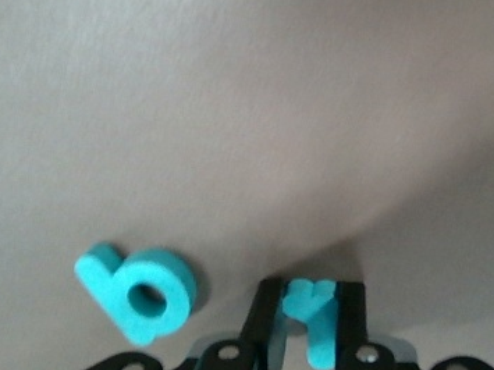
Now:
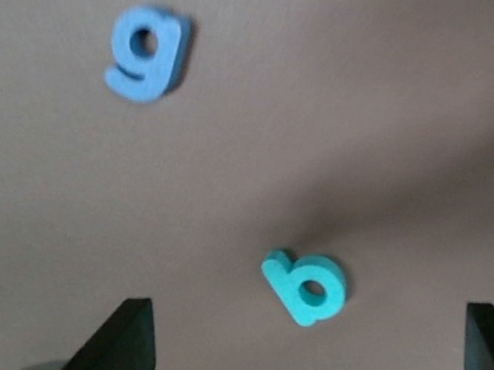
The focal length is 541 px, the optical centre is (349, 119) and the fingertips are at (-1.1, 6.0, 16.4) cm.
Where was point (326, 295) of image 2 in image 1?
[166, 303]
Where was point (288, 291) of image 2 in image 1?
[113, 298]
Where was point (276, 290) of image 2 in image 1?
[96, 296]
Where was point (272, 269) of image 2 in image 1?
[90, 268]
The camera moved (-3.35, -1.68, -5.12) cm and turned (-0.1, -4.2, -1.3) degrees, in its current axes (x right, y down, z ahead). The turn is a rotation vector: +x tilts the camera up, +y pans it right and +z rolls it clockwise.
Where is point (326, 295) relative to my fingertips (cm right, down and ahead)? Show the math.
Match in image 1: (166, 303)
Lens distortion: small
Corrected for the turn = (166, 303) rotated by (0.1, 4.2, 1.3) degrees = (205, 294)
Shift in x = 205 - 326 = -121 px
Pixels from centre = 205 - 349 = -144 px
Depth = (focal length × move right - pixels from centre × move ahead) / shift = (541 × (-3.35) - (-144) × (-5.12)) / (-121) = (-1812.35 - 737.28) / (-121) = -2549.63 / (-121) = 21.1 cm
Right of the camera = (x - centre x) × depth / focal length = (326 - 349) × 21.1 / 541 = -0.9 cm
Down from the camera = (y - centre y) × depth / focal length = (295 - 119) × 21.1 / 541 = 6.9 cm
From the fingertips = (right, down, depth) - fingertips = (-0.9, 6.9, 21.1) - (-1.1, 6.0, 16.4) = (0.2, 0.9, 4.7) cm
If I closed now, would that point be between the fingertips? no
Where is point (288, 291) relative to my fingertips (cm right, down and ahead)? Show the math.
Match in image 1: (113, 298)
Lens distortion: small
Corrected for the turn = (113, 298) rotated by (0.1, 4.2, 1.3) degrees = (155, 287)
Shift in x = 155 - 288 = -133 px
Pixels from centre = 155 - 349 = -194 px
Depth = (focal length × move right - pixels from centre × move ahead) / shift = (541 × (-3.35) - (-194) × (-5.12)) / (-133) = (-1812.35 - 993.28) / (-133) = -2805.63 / (-133) = 21.1 cm
Right of the camera = (x - centre x) × depth / focal length = (288 - 349) × 21.1 / 541 = -2.4 cm
Down from the camera = (y - centre y) × depth / focal length = (291 - 119) × 21.1 / 541 = 6.7 cm
From the fingertips = (right, down, depth) - fingertips = (-2.4, 6.7, 21.1) - (-1.1, 6.0, 16.4) = (-1.3, 0.7, 4.7) cm
If I closed now, would that point be between the fingertips? no
